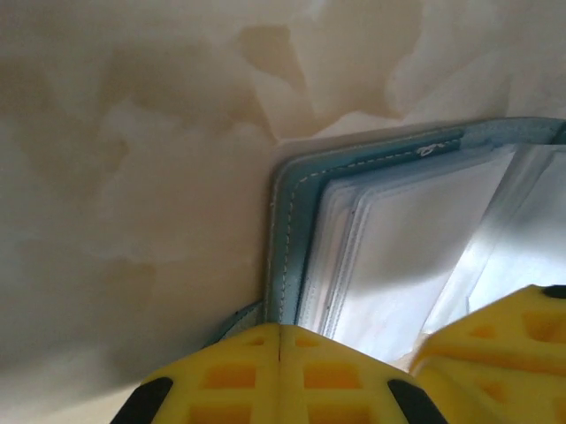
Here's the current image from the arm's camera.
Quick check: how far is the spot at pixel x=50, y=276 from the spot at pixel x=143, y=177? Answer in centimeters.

2.3

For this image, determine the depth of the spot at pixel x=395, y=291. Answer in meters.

0.109

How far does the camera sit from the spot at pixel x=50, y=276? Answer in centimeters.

5.8

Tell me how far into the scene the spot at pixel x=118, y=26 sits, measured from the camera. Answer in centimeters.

4.4

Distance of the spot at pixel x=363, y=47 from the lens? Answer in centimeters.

6.5

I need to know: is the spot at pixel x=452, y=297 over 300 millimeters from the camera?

nope

